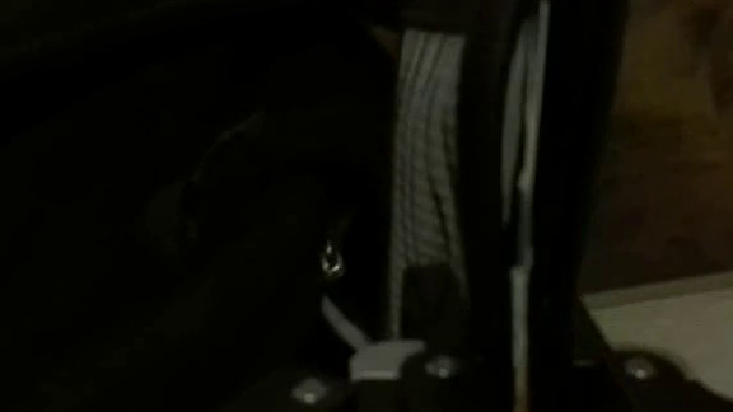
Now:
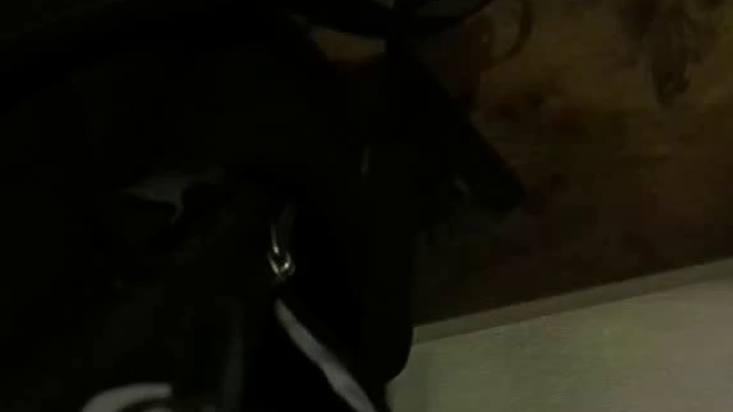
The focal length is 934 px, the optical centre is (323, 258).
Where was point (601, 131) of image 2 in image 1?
[655, 137]
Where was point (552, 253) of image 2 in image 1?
[600, 253]
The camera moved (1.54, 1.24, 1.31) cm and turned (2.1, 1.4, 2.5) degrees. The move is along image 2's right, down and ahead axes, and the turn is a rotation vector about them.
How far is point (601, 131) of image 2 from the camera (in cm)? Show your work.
In image 1: (655, 137)
Lens distortion: small
Without the rotation = (655, 137) rotated by (-2.1, -1.4, -2.5) degrees = (623, 159)
Parallax in y = 159 − 131 = 28 px
Pixels from centre = 159 − 258 = -99 px
Depth = (focal length × move down − pixels from centre × move ahead) / parallax = (934 × 1.24 − (-99) × 1.31) / 28 = (1158.16 − (-129.69)) / 28 = 1287.85 / 28 = 46.0 cm
